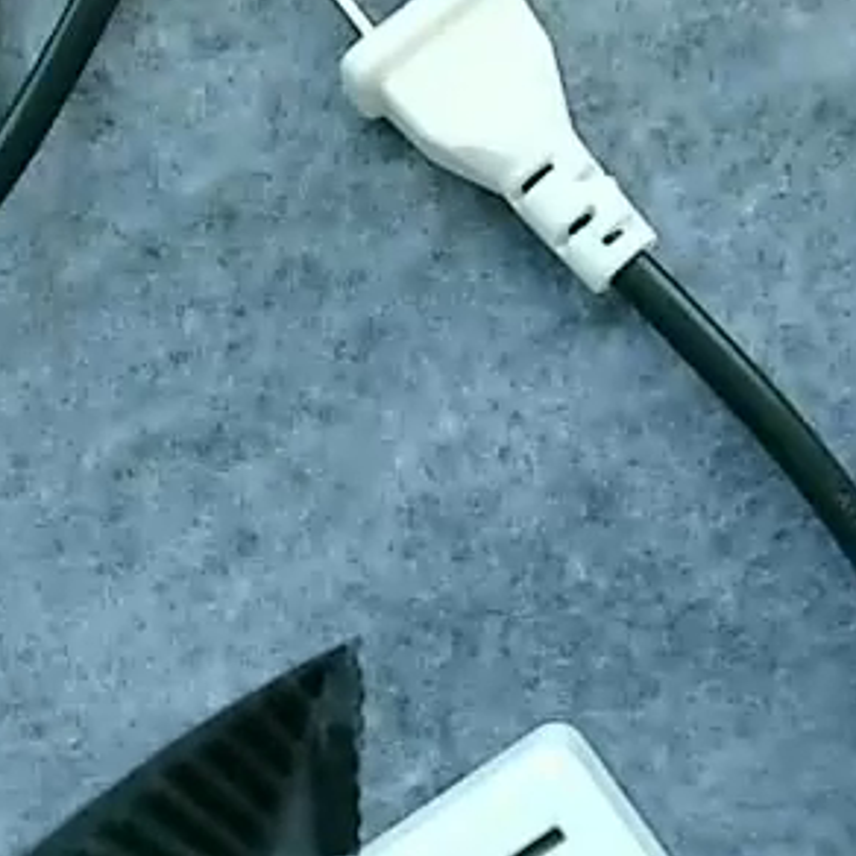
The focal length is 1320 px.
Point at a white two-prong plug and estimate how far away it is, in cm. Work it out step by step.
Position in the image: (458, 65)
Edges: (404, 131), (556, 56)
Size in the image = √((556 - 404)² + (131 - 56)²) = 169 px
Real size ≈ 2.0 cm
Depth = focal length × real size / size in the image = 1320 × 2.0 / 169 = 15.6 cm
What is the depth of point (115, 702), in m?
0.169
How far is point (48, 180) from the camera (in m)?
0.171
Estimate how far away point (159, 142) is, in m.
0.168
